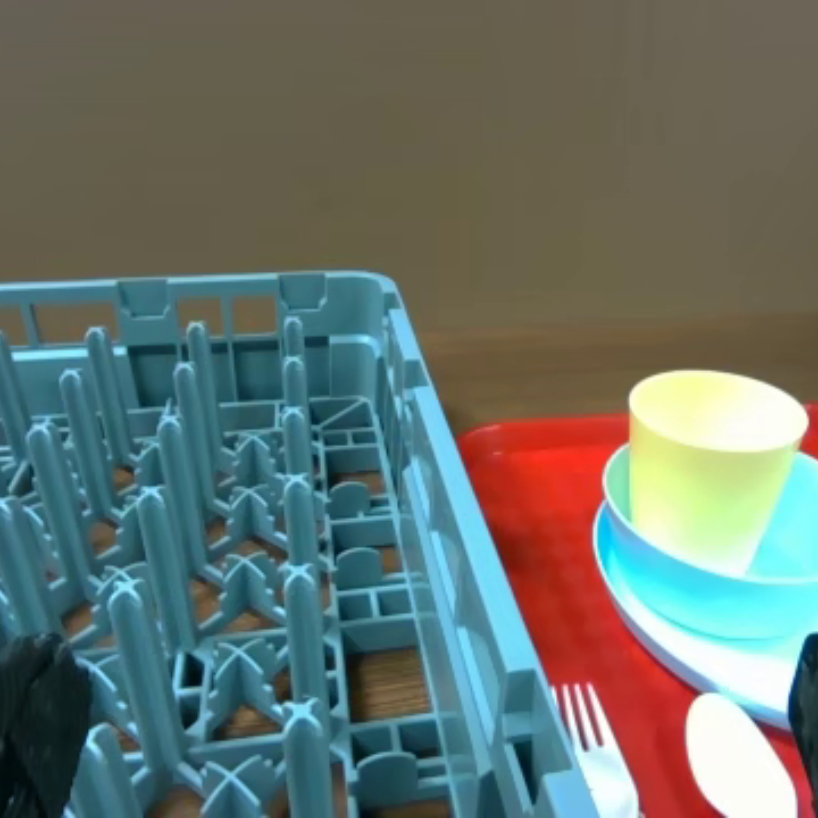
Which image direction, left or right, takes a centred tool toward the yellow cup?
right
If I tell the robot to shift its gripper leftward in the camera frame, will that help it reach the yellow cup?
no
